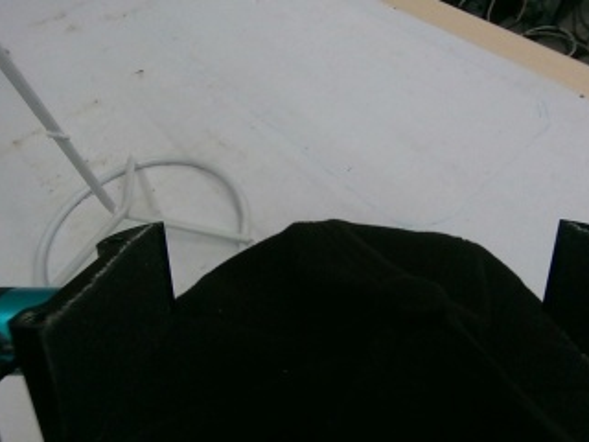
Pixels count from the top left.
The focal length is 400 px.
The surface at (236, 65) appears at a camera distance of 355 mm.
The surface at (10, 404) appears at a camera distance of 203 mm.
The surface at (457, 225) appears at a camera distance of 230 mm.
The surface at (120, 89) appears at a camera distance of 352 mm.
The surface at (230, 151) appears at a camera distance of 290 mm.
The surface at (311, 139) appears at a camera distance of 288 mm.
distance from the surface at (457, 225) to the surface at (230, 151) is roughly 162 mm
